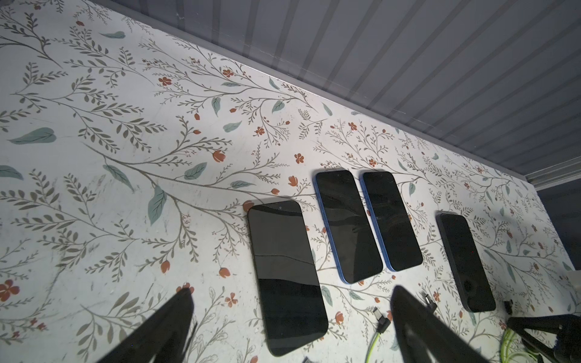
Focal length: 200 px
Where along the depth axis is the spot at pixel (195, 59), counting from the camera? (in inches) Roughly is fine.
Around 12 inches
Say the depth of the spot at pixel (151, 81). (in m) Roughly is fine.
Around 0.27 meters
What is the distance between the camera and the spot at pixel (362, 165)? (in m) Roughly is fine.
Around 0.36 meters
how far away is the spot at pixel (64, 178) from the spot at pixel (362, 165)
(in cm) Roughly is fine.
Around 38 centimeters
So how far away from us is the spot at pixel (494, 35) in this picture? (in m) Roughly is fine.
Around 0.32 meters
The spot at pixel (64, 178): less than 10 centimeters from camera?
No
